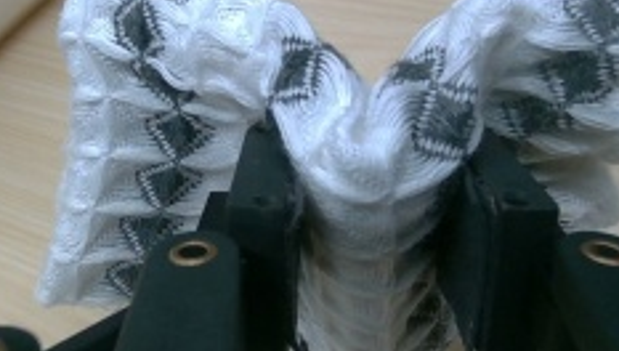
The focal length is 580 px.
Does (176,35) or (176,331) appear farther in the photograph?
(176,35)

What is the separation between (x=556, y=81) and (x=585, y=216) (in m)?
0.043

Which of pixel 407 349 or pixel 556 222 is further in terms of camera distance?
pixel 407 349

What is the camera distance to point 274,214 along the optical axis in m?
0.073

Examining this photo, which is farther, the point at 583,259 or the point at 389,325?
the point at 389,325

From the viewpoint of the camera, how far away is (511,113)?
3.73 inches

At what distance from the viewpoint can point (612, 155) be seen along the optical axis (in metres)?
0.096

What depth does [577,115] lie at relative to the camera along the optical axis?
0.091m

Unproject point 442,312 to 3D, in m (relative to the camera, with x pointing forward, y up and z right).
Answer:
(0.105, -0.024, 0.024)

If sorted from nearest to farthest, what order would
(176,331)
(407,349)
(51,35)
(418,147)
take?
(176,331) < (418,147) < (407,349) < (51,35)

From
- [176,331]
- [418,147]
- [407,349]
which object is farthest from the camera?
[407,349]

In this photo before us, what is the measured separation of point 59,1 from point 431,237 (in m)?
0.257

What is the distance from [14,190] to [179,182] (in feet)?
0.431

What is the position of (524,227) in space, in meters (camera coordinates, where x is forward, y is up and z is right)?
(0.073, -0.006, 0.027)

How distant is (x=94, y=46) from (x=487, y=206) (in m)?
0.071

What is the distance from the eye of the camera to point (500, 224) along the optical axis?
0.238 ft

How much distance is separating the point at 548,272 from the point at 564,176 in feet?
0.150

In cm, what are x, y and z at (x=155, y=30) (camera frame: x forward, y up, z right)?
(9.8, 2.5, -2.7)

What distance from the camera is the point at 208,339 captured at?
0.188 feet

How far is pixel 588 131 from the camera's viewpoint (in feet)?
0.304

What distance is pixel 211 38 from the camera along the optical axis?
9.4 centimetres

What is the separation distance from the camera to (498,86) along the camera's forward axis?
0.296ft

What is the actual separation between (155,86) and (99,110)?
0.012m
